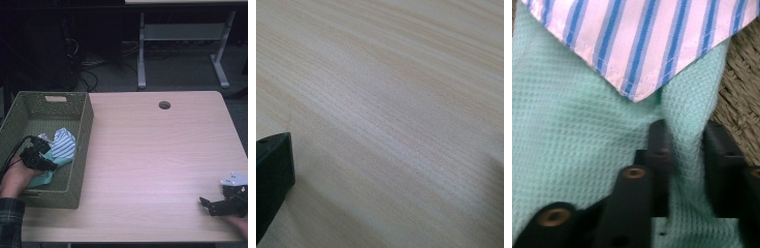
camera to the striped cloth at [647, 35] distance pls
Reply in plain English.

Somewhere near 9.7 cm.

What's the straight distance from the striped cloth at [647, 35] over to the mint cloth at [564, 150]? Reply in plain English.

Roughly 6.0 cm in a straight line.

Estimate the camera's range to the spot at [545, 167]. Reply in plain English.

Roughly 9.7 cm.

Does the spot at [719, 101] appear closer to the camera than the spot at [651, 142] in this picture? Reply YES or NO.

NO

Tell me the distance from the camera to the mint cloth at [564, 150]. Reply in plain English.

That's 9.8 cm.

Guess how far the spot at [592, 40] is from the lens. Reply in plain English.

Roughly 9.8 cm from the viewpoint.

